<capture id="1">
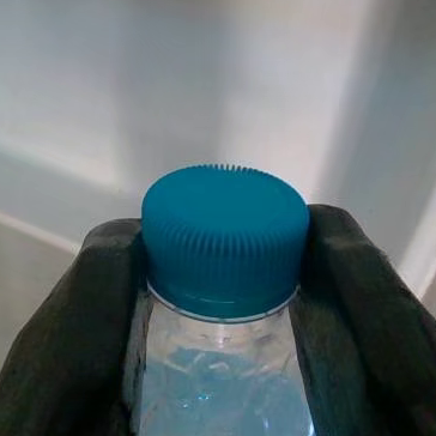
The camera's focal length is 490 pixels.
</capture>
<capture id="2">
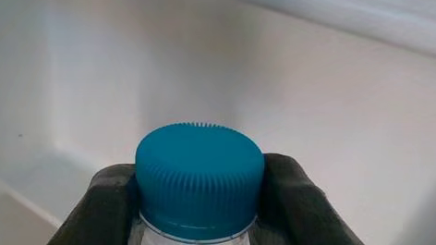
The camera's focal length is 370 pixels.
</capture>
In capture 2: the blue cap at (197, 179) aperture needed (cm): 3
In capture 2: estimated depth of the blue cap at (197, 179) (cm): 7
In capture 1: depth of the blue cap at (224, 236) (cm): 8
